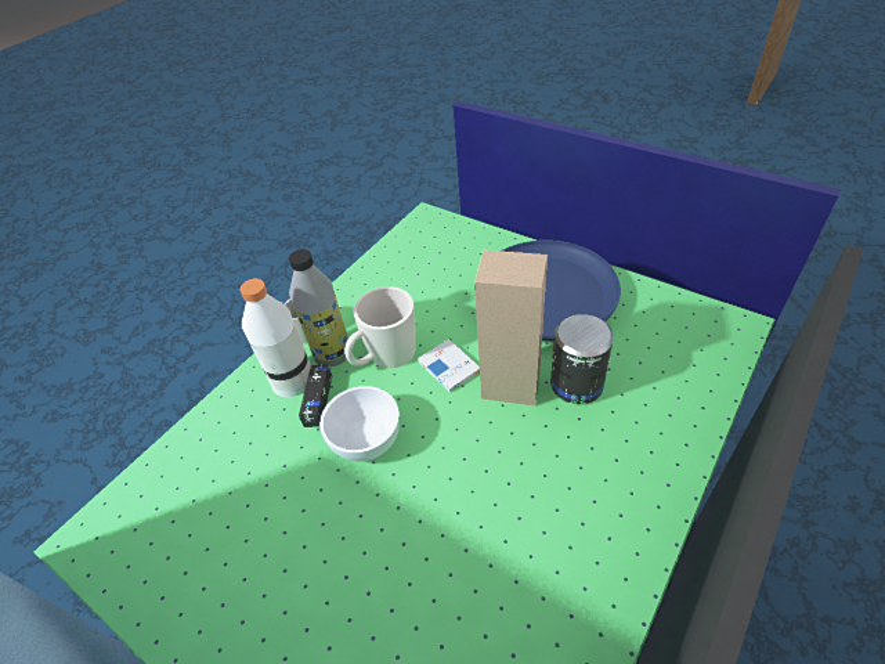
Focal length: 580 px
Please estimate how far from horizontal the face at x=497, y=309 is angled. 90°
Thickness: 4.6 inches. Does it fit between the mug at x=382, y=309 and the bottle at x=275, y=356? no
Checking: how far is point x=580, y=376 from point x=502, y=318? 5.7 inches
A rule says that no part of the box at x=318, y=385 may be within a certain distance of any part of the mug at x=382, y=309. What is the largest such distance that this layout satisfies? 1.4 inches
